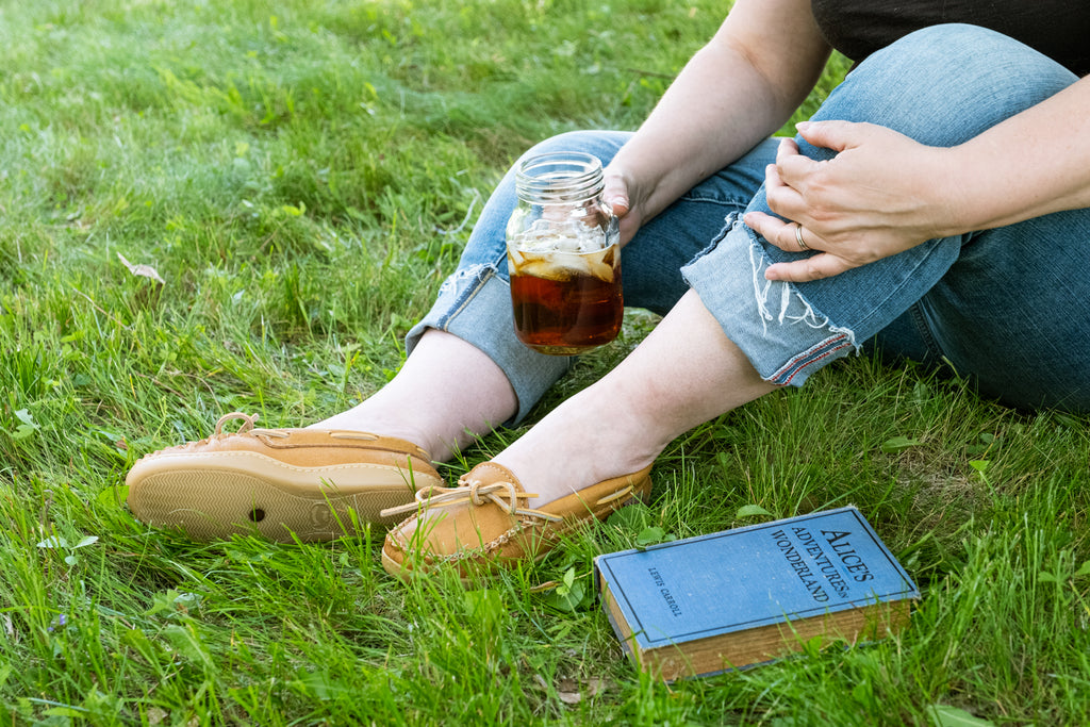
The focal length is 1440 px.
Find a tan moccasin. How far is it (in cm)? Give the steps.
Position in the image: (278, 483)
Edges: (130, 490), (438, 474)
Apparent size = sqrt((438 - 130)**2 + (490 - 474)**2) = 308 px
Real size ~ 21.6 cm
Depth = focal length * real size / apparent size = 1440 * 21.6 / 308 = 101.0 cm
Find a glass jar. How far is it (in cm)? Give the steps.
Position in the image: (563, 257)
Edges: (557, 153), (571, 354)
Apparent size = sqrt((571 - 557)**2 + (354 - 153)**2) = 201 px
Real size ~ 13.3 cm
Depth = focal length * real size / apparent size = 1440 * 13.3 / 201 = 95.3 cm
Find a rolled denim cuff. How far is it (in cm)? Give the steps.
Position in the image: (764, 309)
Edges: (708, 247), (819, 367)
Apparent size = sqrt((819 - 708)**2 + (367 - 247)**2) = 163 px
Real size ~ 10.5 cm
Depth = focal length * real size / apparent size = 1440 * 10.5 / 163 = 92.8 cm
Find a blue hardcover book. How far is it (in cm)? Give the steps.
Position in the image: (754, 592)
Edges: (607, 611), (904, 573)
Apparent size = sqrt((904 - 607)**2 + (611 - 573)**2) = 299 px
Real size ~ 18.7 cm
Depth = focal length * real size / apparent size = 1440 * 18.7 / 299 = 90.1 cm
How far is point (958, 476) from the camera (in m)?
1.070
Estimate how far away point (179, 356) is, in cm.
127.0
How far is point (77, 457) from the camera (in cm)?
113.6
